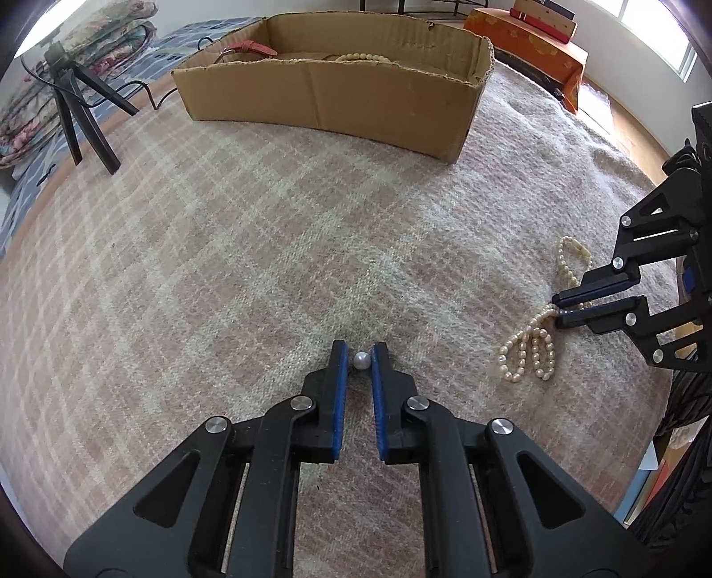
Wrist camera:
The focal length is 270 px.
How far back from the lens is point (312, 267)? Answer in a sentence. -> From the lens, point (312, 267) is about 13.5 centimetres away.
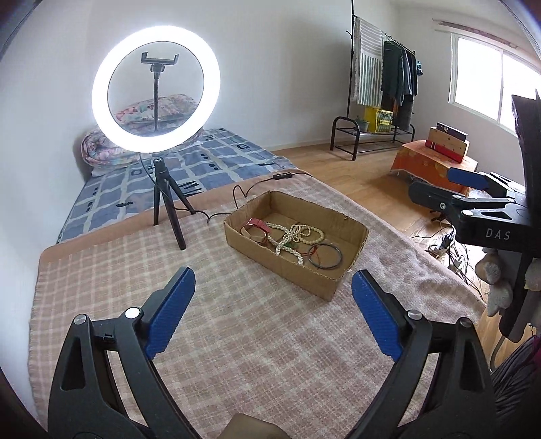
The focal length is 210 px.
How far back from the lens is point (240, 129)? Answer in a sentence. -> From the lens, point (240, 129) is about 169.3 centimetres away.
